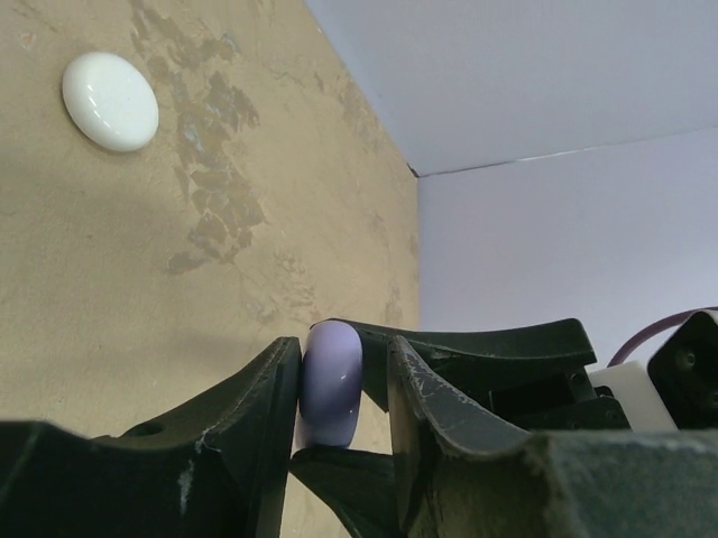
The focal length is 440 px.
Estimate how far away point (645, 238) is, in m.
0.721
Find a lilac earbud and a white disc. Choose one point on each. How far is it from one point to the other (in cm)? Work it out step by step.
Lilac earbud: at (330, 395), depth ≈ 13.7 cm
White disc: at (110, 101), depth ≈ 21.8 cm
Difference in the image plane ≈ 17.2 cm
Depth difference = 21.8 - 13.7 = 8.1 cm
Straight-line distance = √(difference in the image plane² + depth difference²) = √(17.2² + 8.1²) = 19.0 cm
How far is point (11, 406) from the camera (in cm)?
18.4
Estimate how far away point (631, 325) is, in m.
0.695
